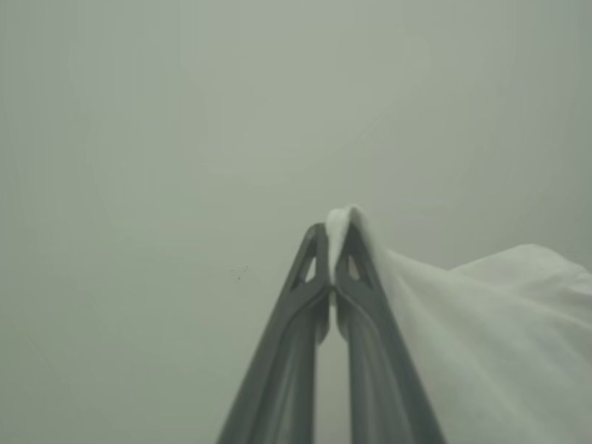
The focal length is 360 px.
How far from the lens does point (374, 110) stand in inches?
23.51

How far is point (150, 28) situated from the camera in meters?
0.574

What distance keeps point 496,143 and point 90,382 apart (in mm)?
720

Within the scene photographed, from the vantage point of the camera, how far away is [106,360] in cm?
47.1

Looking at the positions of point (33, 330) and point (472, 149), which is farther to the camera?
point (472, 149)

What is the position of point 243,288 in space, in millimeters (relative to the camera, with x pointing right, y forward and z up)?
(-70, 513, -91)

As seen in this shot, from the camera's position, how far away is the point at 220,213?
529 millimetres

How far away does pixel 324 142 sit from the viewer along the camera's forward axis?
0.573 meters

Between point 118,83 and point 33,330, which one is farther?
point 118,83

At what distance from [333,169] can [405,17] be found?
348 mm

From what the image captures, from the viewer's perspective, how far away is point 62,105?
0.535 meters

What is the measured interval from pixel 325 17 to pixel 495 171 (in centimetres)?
41.3

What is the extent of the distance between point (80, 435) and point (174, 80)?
477 millimetres

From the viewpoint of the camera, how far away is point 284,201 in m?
0.545

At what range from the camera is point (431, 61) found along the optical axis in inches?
24.89

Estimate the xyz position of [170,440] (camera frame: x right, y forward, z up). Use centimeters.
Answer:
(-14.9, 45.6, -26.2)

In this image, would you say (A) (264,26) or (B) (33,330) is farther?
(A) (264,26)

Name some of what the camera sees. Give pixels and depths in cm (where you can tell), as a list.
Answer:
- plain pale wall (98, 140): 52.7 cm
- white sleeve (523, 337)
